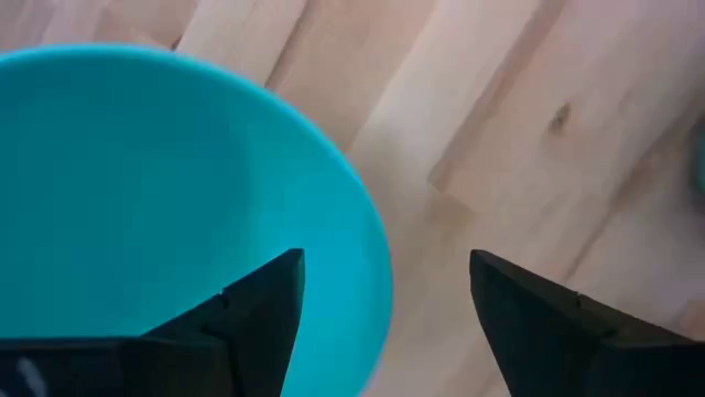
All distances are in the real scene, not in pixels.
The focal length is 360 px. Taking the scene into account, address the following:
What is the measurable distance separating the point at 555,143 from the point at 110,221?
0.224 m

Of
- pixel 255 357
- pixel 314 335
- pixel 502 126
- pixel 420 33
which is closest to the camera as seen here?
pixel 255 357

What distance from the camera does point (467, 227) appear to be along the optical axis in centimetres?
20.1

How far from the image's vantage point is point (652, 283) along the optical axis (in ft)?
0.780

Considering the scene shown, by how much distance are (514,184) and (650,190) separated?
94 mm

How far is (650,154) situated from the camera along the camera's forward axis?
0.210m

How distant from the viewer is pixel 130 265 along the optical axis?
6.38 inches

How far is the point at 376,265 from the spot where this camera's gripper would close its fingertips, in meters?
0.013

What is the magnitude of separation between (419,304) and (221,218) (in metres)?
0.121

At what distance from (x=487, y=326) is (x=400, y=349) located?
13.5cm

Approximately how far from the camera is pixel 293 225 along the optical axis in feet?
0.487

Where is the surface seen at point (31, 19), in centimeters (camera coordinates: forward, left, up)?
(14.1, 12.9, 7.3)

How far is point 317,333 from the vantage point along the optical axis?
14.2 centimetres

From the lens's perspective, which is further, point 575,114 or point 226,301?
point 575,114

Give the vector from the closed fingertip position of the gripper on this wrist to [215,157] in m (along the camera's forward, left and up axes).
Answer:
(0.031, 0.065, 0.037)

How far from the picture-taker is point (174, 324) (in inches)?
2.44

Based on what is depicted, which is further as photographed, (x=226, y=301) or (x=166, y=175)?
(x=166, y=175)

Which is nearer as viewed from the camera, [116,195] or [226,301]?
[226,301]

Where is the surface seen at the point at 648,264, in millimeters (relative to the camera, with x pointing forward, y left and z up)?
(233, -193, -41)

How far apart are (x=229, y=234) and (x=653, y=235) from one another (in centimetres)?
25.8

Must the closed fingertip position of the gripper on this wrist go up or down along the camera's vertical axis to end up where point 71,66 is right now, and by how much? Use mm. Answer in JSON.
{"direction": "up", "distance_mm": 52}

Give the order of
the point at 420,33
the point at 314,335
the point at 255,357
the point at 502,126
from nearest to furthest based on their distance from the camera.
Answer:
the point at 255,357 → the point at 314,335 → the point at 420,33 → the point at 502,126

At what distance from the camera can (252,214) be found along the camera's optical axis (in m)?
0.158

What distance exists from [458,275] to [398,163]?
78 millimetres

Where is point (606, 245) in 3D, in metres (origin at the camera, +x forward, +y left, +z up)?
(0.223, -0.158, -0.027)

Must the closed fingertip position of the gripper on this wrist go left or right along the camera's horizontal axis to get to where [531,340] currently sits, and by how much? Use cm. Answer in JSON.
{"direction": "right", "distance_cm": 2.7}

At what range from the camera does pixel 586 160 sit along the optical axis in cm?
20.4
